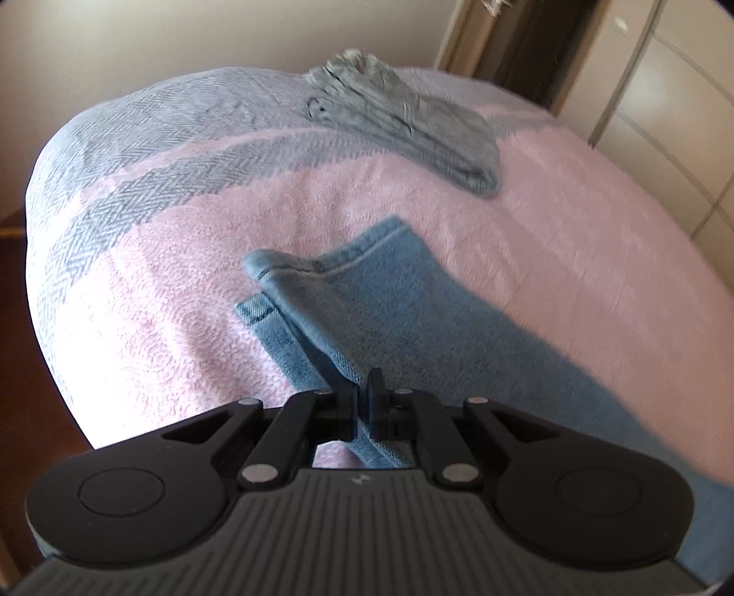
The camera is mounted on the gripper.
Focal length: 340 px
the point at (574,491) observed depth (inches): 2
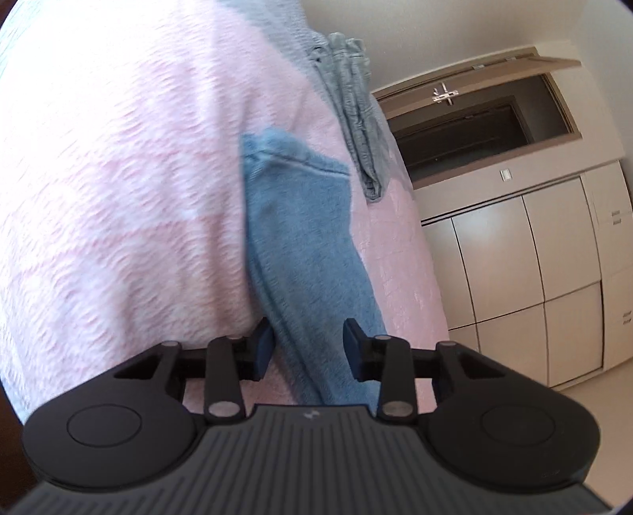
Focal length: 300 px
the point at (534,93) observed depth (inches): 82
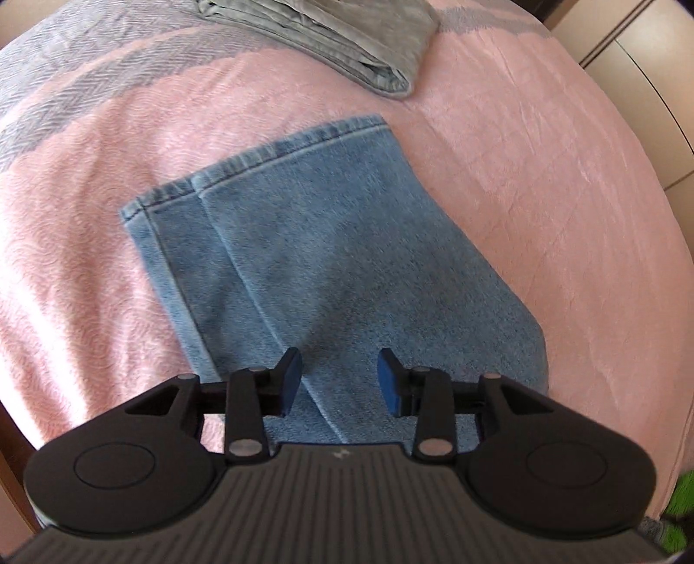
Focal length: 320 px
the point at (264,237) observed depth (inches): 7
